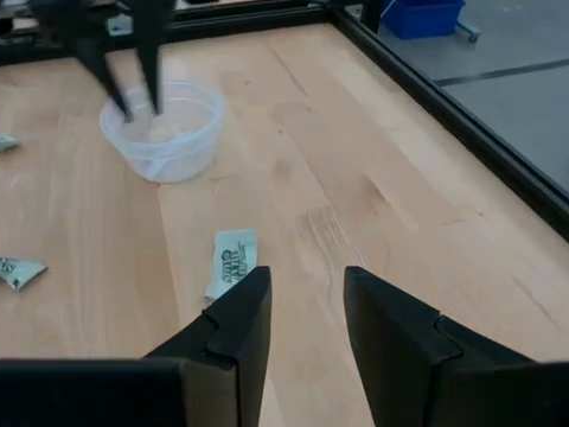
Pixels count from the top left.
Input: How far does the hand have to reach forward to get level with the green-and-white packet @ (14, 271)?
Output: 5.8 inches.
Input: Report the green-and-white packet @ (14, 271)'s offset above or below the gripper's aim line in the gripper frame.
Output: Down 3.1 inches.
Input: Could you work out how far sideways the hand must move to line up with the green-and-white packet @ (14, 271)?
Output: Left 7.6 inches.
